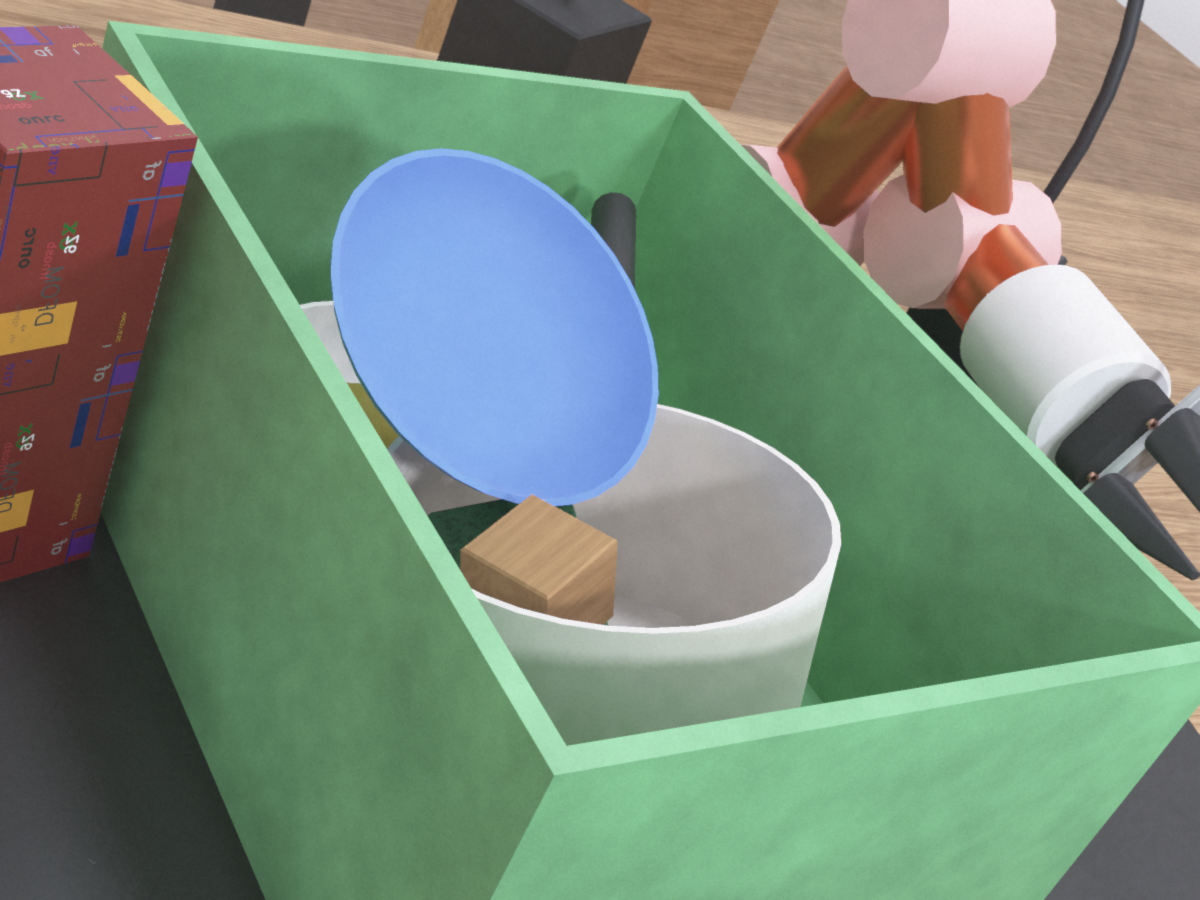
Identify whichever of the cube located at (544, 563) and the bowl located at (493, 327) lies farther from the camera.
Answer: The bowl.
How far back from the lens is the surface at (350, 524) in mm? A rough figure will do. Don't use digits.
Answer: Five hundred ten millimetres.
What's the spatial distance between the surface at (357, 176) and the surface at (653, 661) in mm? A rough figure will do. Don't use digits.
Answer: Three hundred thirty-two millimetres.
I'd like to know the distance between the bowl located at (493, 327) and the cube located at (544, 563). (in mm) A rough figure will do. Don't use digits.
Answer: One hundred thirty-four millimetres.
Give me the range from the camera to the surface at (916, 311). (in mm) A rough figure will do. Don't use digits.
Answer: Nine hundred thirty-five millimetres.
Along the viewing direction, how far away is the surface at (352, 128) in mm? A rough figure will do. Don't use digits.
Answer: Seven hundred forty-nine millimetres.
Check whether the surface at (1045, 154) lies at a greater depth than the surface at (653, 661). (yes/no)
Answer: Yes.
